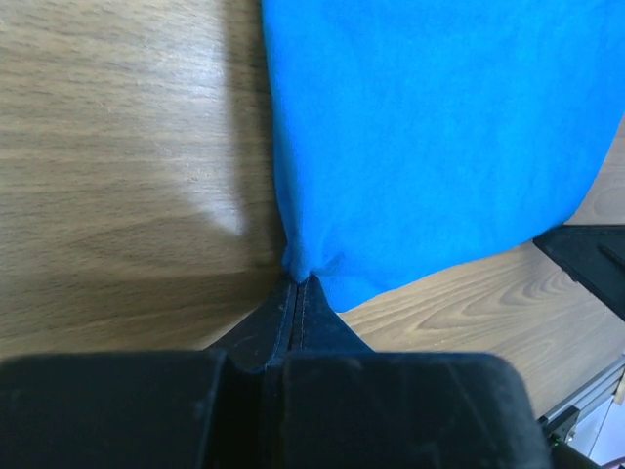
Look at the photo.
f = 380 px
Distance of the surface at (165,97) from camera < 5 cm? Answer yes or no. No.
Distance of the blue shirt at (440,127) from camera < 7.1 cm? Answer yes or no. No.
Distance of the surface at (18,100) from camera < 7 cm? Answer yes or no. No.
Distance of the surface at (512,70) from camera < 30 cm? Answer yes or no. Yes.
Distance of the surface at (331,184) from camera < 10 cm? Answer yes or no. No.
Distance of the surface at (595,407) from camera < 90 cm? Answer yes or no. Yes.
